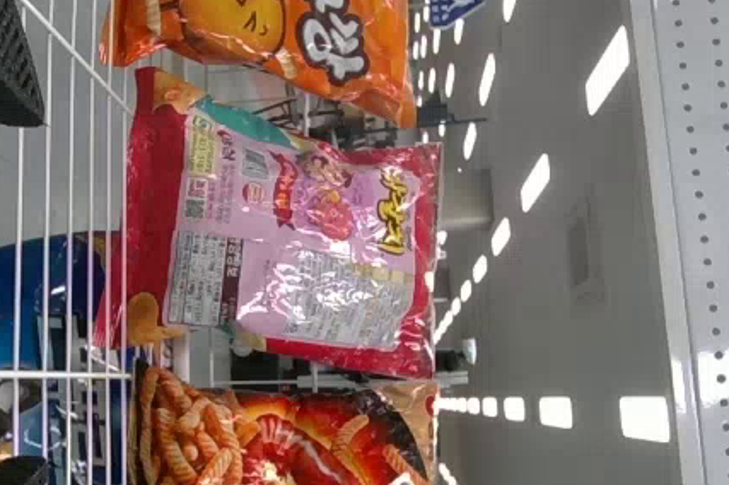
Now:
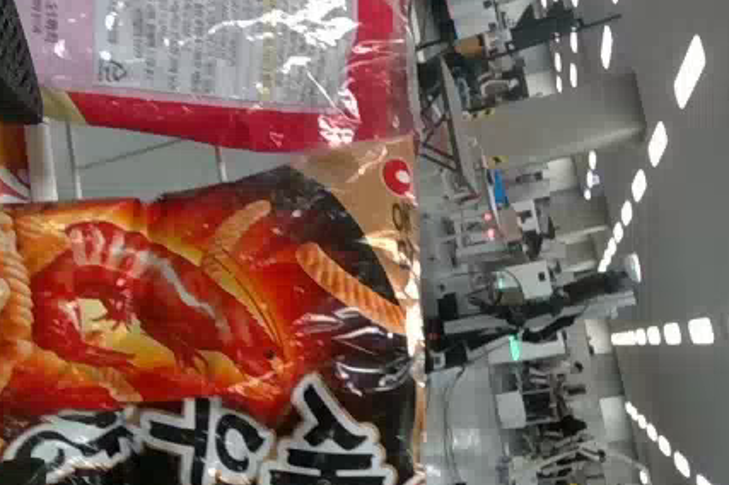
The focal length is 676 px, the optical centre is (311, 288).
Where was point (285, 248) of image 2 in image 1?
[377, 445]
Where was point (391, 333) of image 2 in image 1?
out of view
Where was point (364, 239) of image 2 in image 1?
[415, 443]
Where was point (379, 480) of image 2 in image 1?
out of view
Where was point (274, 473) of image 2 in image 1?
out of view
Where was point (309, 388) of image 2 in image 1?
out of view
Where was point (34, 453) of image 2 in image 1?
out of view
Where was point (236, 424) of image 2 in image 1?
out of view
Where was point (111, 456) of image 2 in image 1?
out of view
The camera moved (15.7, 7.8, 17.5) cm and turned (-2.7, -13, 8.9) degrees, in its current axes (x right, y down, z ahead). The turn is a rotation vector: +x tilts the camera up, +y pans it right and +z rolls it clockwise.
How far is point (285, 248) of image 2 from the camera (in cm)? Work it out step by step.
In image 1: (377, 445)
Lens distortion: small
Without the rotation = (377, 445) rotated by (2.7, 13, -8.9) degrees = (559, 394)
Shift in x = 559 - 285 = 274 px
Pixels from centre = 559 - 311 = 248 px
Depth = (focal length × move right - pixels from centre × move ahead) / shift = (676 × 15.7 - 248 × 17.5) / 274 = (10613.2 - 4340) / 274 = 6273.2 / 274 = 22.9 cm
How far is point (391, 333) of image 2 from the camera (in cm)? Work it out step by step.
In image 1: out of view, so can't triangulate
Depth ≈ 23.2 cm
